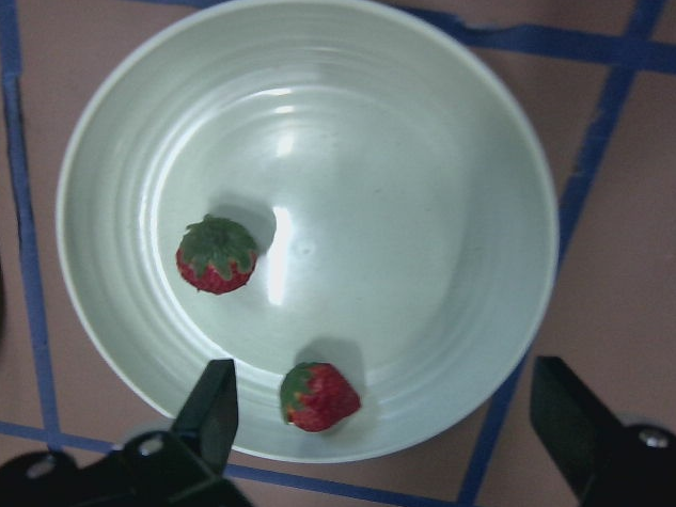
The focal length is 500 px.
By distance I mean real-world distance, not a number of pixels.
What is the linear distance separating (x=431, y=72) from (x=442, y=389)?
0.449 feet

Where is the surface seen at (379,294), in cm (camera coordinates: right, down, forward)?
(1.8, 1.8, 21.8)

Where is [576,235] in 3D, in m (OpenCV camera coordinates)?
(0.096, -0.007, 0.201)

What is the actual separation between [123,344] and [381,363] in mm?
114

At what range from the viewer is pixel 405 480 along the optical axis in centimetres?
27.0

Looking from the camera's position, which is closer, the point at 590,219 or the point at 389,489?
the point at 590,219

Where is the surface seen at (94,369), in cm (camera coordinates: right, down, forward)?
(-12.6, 6.0, 26.0)

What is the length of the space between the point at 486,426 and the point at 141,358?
0.17 meters

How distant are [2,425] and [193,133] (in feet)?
0.71

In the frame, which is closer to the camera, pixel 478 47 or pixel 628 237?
pixel 478 47

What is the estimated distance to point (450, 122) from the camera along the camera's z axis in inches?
7.16

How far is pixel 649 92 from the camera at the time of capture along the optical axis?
0.574 ft

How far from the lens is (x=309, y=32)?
0.17 meters

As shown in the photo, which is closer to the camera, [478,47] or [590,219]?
[478,47]

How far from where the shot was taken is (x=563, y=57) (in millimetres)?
174

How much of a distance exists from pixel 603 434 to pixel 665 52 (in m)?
0.14

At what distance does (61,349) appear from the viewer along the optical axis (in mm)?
257

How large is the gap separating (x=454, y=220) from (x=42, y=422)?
250 mm

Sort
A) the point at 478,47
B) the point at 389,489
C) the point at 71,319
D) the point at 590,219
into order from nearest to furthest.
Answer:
the point at 478,47 → the point at 590,219 → the point at 71,319 → the point at 389,489

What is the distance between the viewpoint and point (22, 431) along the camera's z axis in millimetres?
285

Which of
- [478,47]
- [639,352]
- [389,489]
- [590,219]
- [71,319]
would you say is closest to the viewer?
[478,47]

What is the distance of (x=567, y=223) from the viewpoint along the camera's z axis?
7.83 inches

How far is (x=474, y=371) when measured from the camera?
8.67 inches
